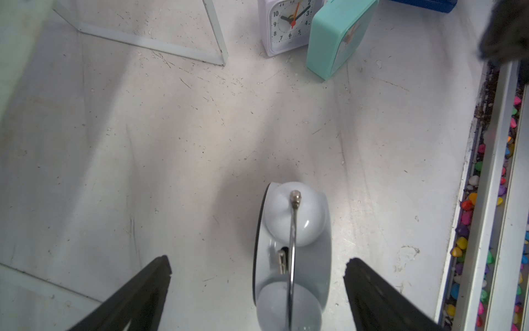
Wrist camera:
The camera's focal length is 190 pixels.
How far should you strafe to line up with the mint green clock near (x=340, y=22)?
69 mm to the right
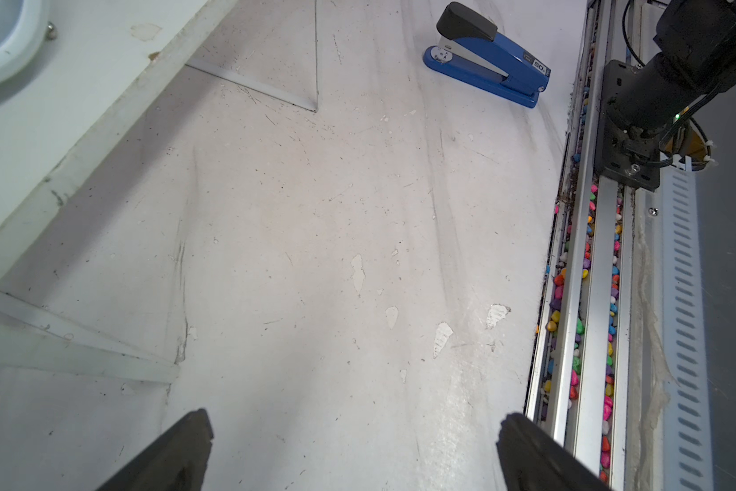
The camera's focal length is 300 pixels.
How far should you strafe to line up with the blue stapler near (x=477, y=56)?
146 mm to the right
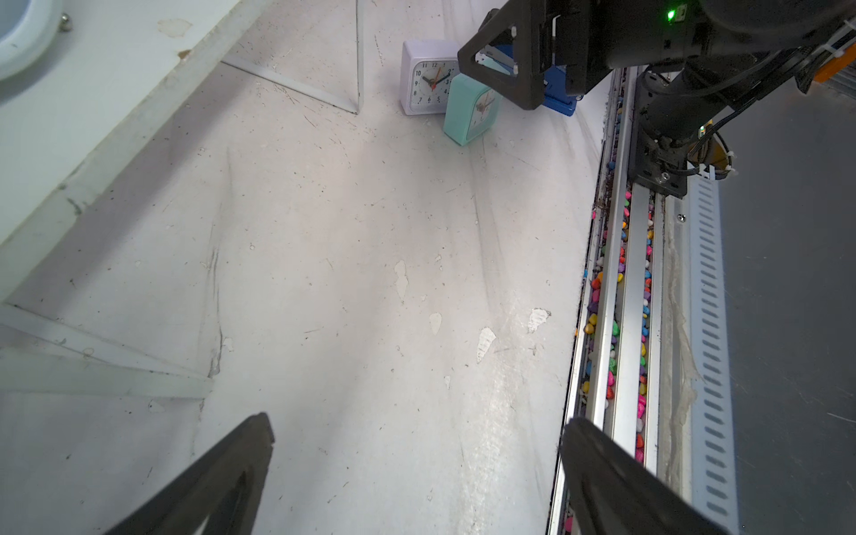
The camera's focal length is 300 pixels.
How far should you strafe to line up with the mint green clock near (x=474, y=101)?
52 mm to the right
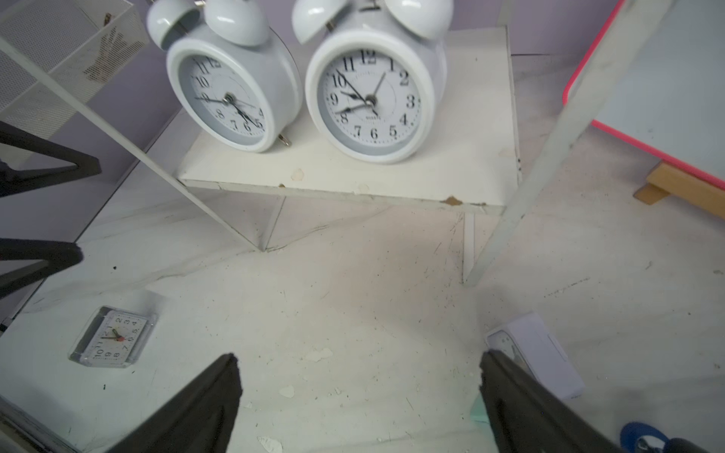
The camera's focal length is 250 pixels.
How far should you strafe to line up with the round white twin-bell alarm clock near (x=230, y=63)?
81 mm to the left
